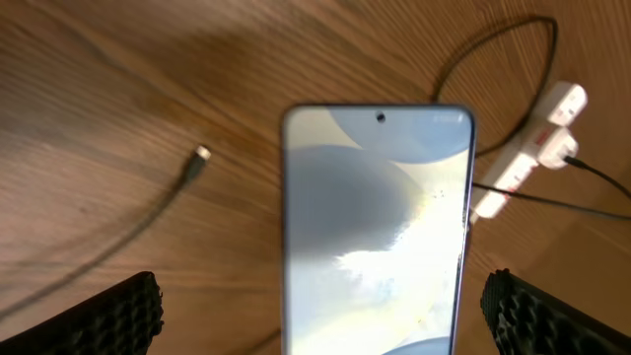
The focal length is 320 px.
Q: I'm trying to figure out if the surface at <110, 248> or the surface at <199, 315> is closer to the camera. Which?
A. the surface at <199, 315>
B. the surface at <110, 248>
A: B.
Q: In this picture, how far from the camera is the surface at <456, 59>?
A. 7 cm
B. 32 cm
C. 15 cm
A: B.
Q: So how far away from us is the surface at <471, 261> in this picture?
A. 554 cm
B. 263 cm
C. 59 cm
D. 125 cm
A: C.
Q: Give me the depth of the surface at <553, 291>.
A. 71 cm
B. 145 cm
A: A.
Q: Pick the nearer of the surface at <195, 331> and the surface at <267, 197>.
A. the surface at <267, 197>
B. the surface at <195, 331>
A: A.
